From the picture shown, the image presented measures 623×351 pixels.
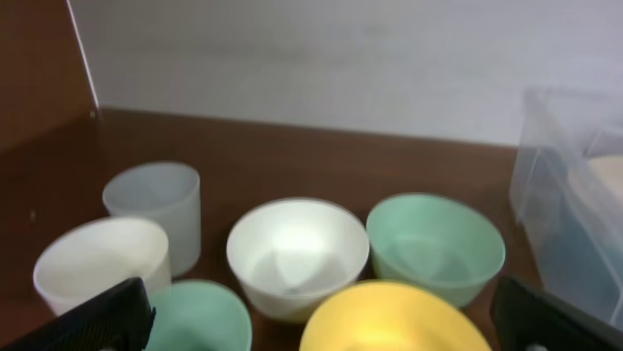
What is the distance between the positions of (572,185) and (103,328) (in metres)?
0.300

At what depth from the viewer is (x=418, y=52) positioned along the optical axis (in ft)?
1.784

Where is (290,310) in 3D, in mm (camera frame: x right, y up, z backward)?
(-15, -100, -268)

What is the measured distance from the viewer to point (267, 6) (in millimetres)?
557

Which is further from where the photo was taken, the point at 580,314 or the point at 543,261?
the point at 543,261

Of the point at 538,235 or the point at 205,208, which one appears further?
the point at 205,208

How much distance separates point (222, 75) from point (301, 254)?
1.315 ft

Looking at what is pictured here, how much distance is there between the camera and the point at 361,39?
55.2cm

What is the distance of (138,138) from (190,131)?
80mm

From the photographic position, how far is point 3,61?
529 millimetres

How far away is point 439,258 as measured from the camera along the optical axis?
35.1 centimetres

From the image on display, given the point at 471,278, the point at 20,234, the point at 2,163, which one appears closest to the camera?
the point at 471,278

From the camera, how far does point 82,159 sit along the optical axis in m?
0.524

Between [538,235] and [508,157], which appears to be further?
[508,157]

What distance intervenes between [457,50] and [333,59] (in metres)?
0.191

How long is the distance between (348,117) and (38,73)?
0.507 m

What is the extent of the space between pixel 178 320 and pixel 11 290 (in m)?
0.203

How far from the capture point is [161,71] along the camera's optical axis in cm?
64.7

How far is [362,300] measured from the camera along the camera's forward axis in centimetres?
25.9

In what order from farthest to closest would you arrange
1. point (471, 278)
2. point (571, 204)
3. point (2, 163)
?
point (2, 163), point (471, 278), point (571, 204)

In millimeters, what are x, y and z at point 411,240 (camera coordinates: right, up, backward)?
(106, -68, -373)

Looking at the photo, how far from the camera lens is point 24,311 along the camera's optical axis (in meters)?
0.298

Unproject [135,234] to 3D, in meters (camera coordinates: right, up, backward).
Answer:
(-0.130, -0.044, -0.270)
